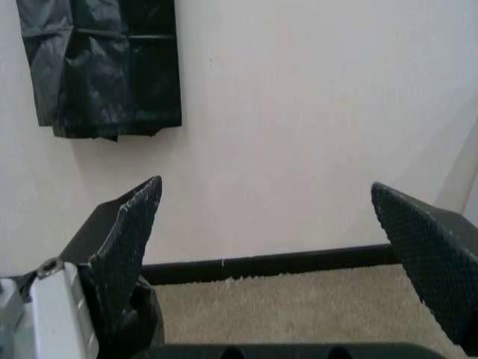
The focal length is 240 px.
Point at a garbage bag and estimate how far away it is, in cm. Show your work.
Location: (101, 56)
Endpoints: (30, 71), (177, 63)
Size in pixels = sqrt((177 - 30)**2 + (71 - 63)**2) = 147 px
Actual size ~ 26.7 cm
Depth = focal length * actual size / size in pixels = 240 * 26.7 / 147 = 43.6 cm
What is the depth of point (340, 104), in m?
0.557
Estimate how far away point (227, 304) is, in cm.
63.2
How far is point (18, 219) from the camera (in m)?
0.599
